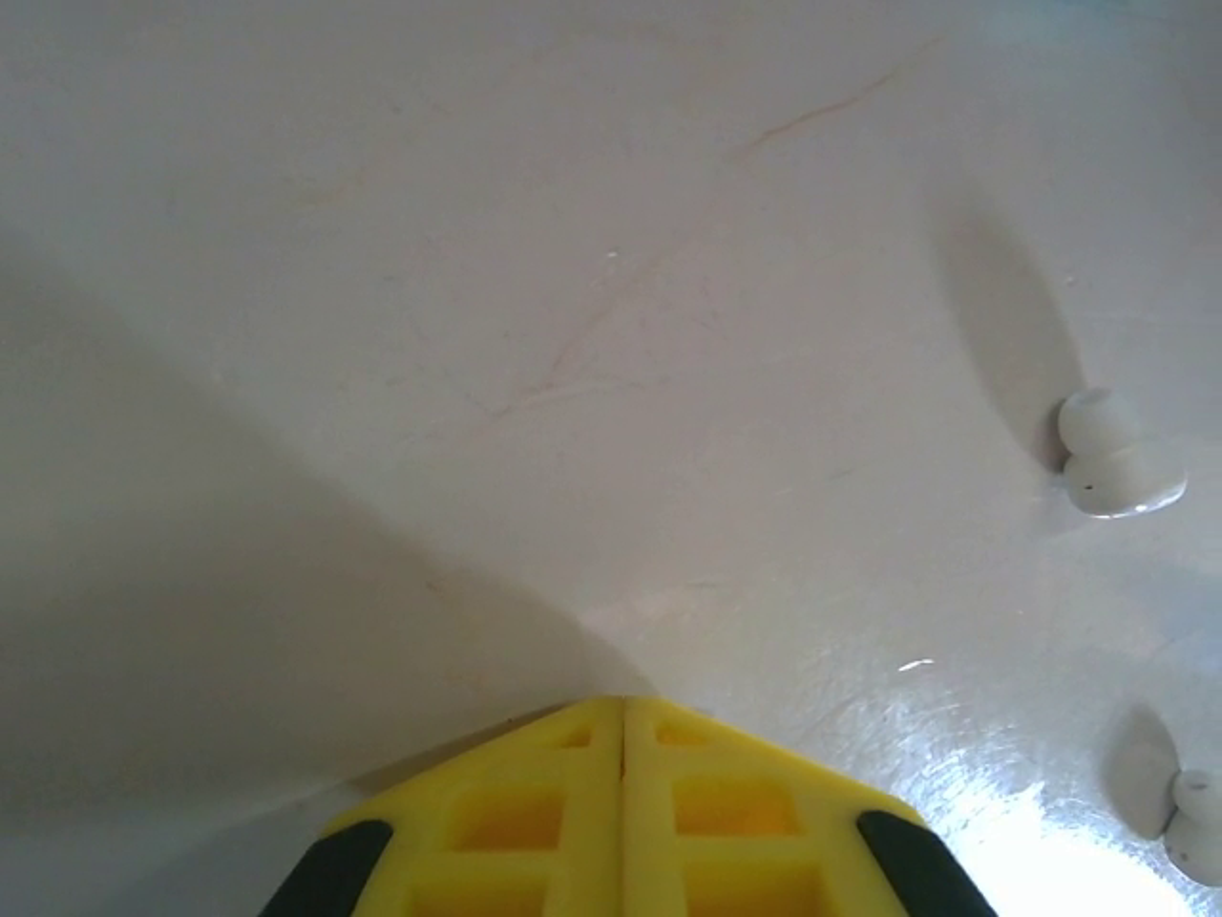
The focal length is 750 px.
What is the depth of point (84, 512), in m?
0.064
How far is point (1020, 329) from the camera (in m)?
0.121
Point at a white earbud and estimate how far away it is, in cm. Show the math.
Pixel: (1121, 472)
Edge pixels: (1107, 390), (1132, 515)
Apparent size = √((1132 − 1107)² + (515 − 390)²) = 127 px
Real size ≈ 2.2 cm
Depth = focal length × real size ÷ apparent size = 750 × 2.2 ÷ 127 = 13.0 cm
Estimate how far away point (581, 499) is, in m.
0.088
